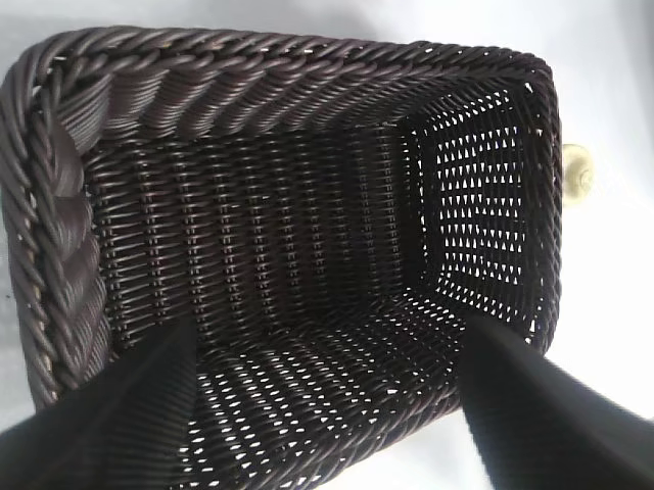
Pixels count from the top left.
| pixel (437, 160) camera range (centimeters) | 34.9 |
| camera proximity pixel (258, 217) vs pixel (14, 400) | pixel (14, 400) |
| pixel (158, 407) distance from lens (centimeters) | 9.5 |
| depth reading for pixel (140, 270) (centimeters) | 26.1 |
